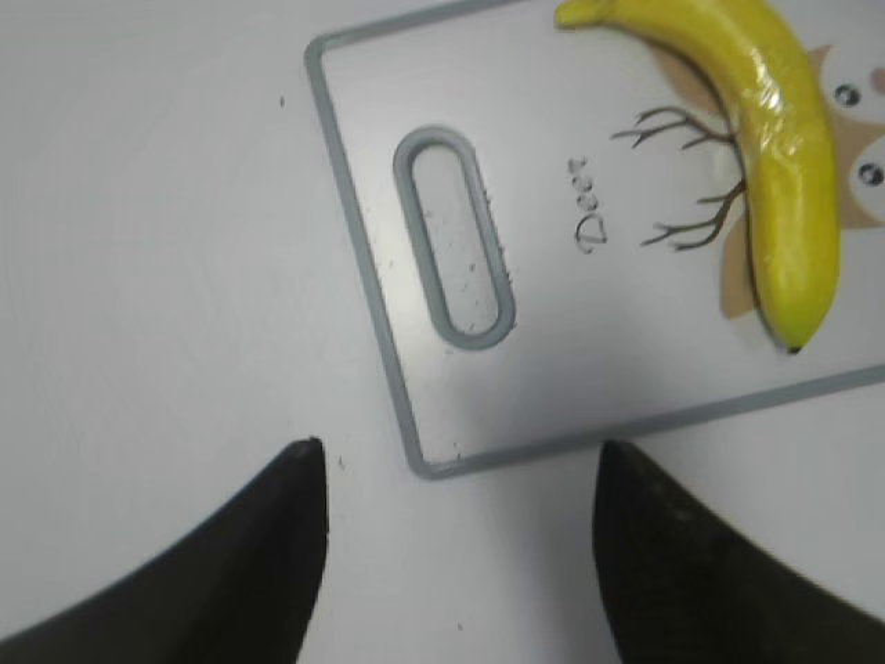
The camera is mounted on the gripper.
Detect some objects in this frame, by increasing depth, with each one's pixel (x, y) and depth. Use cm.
1. yellow banana: [765, 80]; 28.1 cm
2. white cutting board: [613, 334]; 32.2 cm

